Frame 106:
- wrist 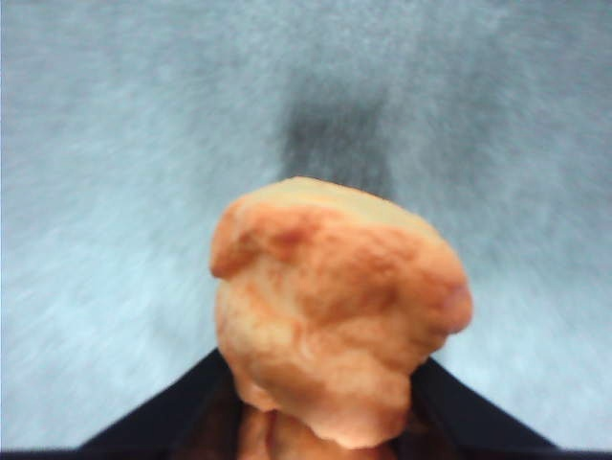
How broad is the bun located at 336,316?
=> 1.8 in.
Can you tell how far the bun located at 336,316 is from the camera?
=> 3.0 in.
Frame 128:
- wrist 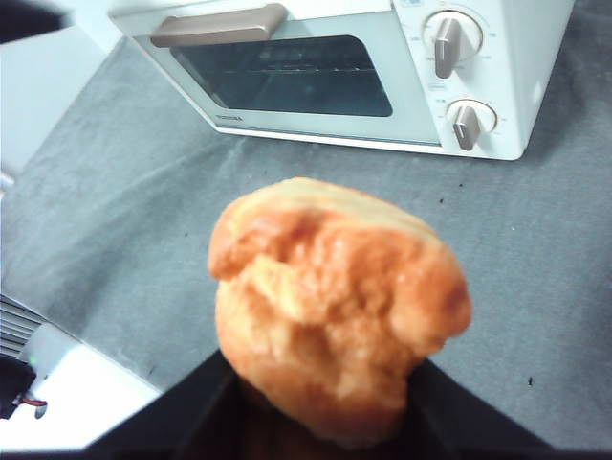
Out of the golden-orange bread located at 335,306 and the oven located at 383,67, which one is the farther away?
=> The oven.
